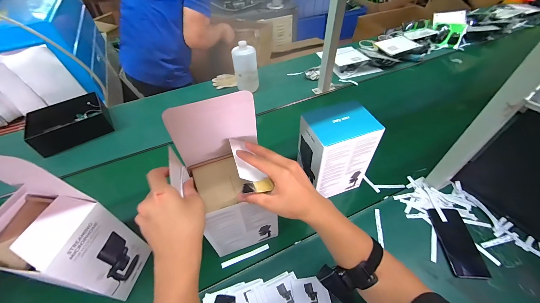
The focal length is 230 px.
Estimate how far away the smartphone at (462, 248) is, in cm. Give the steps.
Opposite edges: (442, 208), (475, 278)
Actual size across the view ≈ 18.2 cm
Size in pixels = √((475 − 442)² + (278 − 208)²) = 77 px
Depth = focal length × actual size / size in pixels = 230 × 18.2 / 77 = 54.4 cm
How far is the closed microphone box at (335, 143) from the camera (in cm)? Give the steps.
Opposite edges: (340, 103), (340, 193)
Actual size across the view ≈ 23.3 cm
Size in pixels = 193 − 103 = 90 px
Depth = focal length × actual size / size in pixels = 230 × 23.3 / 90 = 59.5 cm
